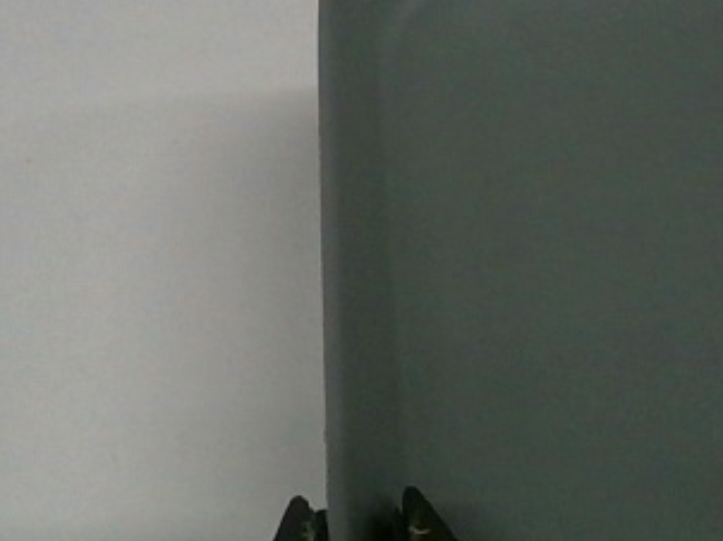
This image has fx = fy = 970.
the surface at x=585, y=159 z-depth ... 13.4 cm
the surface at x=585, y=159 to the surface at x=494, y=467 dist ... 4.8 cm
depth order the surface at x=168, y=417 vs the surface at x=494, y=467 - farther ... the surface at x=168, y=417
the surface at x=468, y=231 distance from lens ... 12.7 cm
